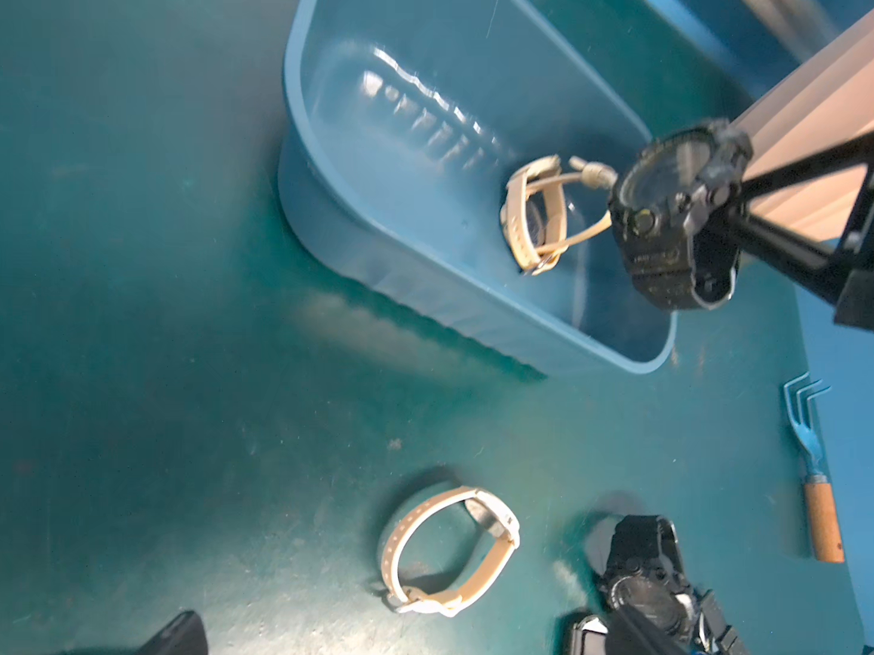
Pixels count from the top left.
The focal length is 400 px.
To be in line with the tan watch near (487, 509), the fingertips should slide 4 cm to the right.
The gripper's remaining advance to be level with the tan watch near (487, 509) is 9 cm.
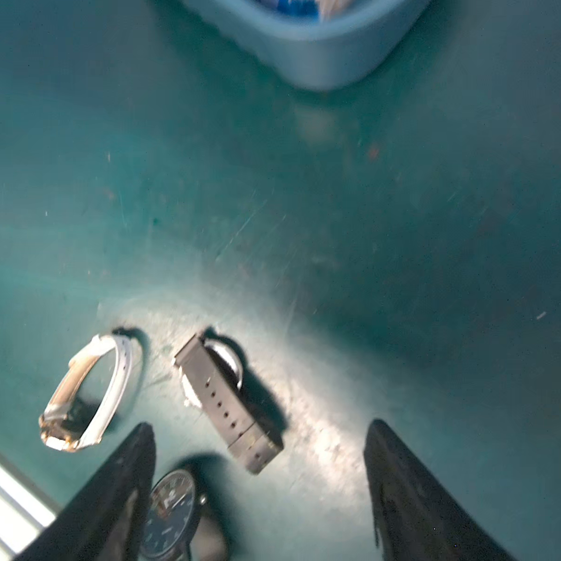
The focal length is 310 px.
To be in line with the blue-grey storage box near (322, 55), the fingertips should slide 3 cm to the right.
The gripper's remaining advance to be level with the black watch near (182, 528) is 3 cm.
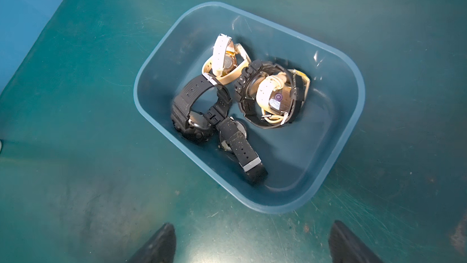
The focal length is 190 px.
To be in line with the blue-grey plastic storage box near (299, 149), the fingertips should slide 6 cm to the right.
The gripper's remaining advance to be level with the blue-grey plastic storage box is 14 cm.
